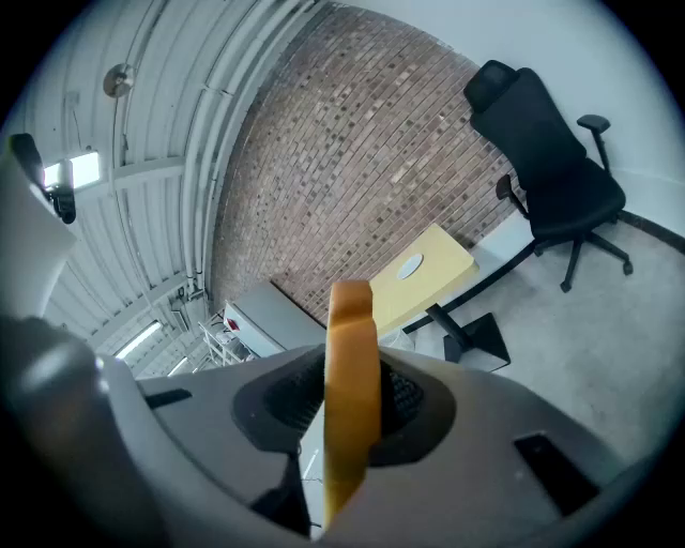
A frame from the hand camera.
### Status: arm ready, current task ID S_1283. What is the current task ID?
S_1283

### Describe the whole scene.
A tilted fisheye view shows a room with a brick wall, a pale floor and a white ceiling with pipes. A black office chair and a small yellow-topped table stand near the wall. Grey gripper parts fill the foreground, with an orange item between them.

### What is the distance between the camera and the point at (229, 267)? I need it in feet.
7.5 ft

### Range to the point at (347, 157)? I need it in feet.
3.5 ft

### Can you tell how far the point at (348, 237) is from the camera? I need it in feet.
4.5 ft

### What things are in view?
There is a gripper, an orange item, a black office chair, a yellow-topped table with a white oval item on it, a brick wall, and a white ceiling with pipes and lights.

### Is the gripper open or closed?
It looks mostly closed, with an orange item between its fingers.

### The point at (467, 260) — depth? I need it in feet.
1.4 ft

